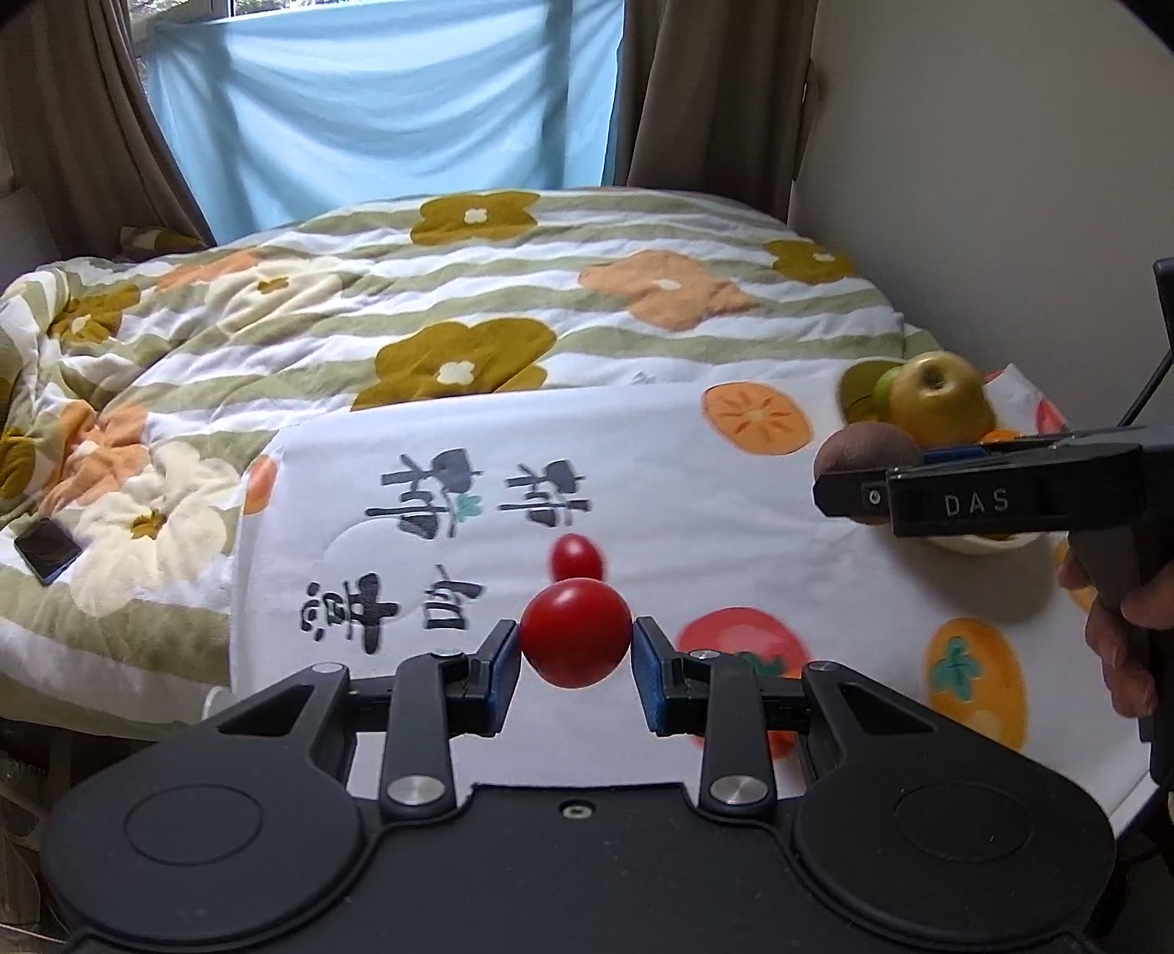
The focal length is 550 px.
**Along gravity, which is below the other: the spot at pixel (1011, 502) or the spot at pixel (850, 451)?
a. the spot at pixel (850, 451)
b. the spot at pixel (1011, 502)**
a

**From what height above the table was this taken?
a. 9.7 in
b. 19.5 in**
a

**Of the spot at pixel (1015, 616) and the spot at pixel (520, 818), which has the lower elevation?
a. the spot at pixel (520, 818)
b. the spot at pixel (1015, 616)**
b

